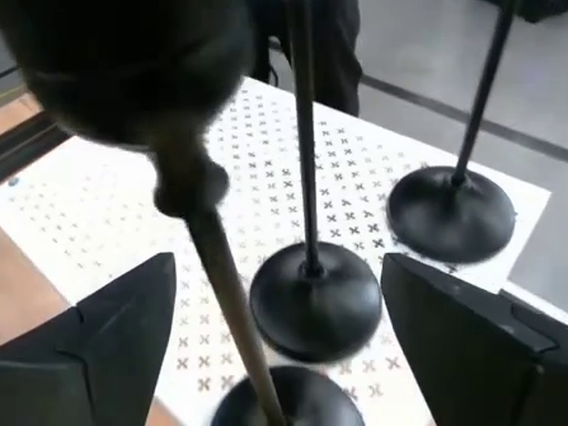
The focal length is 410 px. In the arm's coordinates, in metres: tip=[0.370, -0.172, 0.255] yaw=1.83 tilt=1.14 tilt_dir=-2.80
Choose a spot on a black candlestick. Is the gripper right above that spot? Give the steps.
Black candlestick: pixel (450, 210)
Going straight down, the gripper lands at: (312, 394)
Gap right in the picture ≈ 0.084 m
Gap up in the picture ≈ 0.087 m
Picture right, in the arm's axes = (cos(yaw), sin(yaw)) = (cos(1.83), sin(1.83)) = (-0.256, 0.967)
Picture up, in the arm's axes = (-sin(yaw), cos(yaw)) = (-0.967, -0.256)
Move = gap right · picture right + gap up · picture up = 0.084 · (-0.256, 0.967) + 0.087 · (-0.967, -0.256) = (-0.106, 0.059) m
New position = tip + move = (0.370, -0.172) + (-0.106, 0.059) = (0.264, -0.113) m
Length of the move = √((-0.106)² + 0.059²) = 0.121 m
Lined up (within 0.02 m)? 0.121 ≥ 0.02, so no
